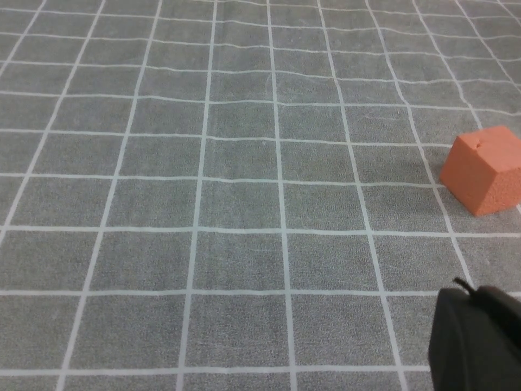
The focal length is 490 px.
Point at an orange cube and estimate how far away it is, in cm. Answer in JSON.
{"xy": [489, 169], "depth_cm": 27.3}
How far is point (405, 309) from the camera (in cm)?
24.4
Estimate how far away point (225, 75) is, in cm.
37.7
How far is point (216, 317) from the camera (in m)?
0.230
